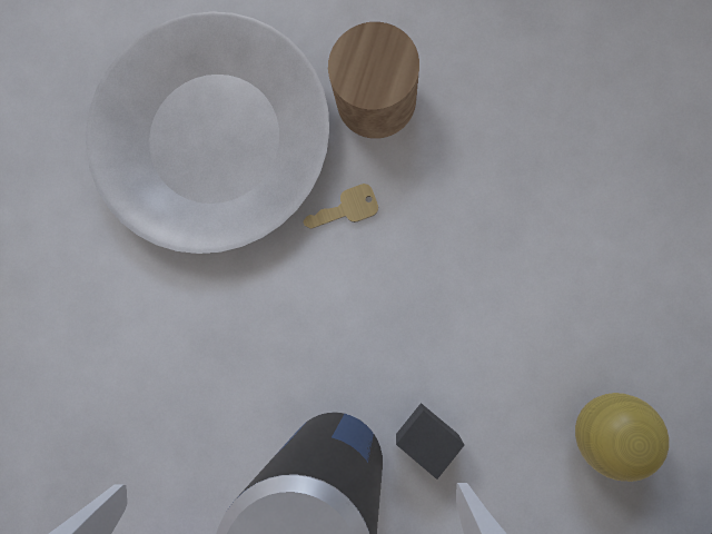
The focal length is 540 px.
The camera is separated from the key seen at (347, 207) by 12.5 inches.
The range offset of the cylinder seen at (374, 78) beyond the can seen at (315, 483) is 4.0 inches.
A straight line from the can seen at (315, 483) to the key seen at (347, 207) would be 6.9 inches long.
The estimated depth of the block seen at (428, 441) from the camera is 10.9 inches.
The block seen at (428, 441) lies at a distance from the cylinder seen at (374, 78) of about 7.4 inches.
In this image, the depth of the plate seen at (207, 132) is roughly 12.8 inches.
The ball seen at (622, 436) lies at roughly 10.1 inches from the camera.
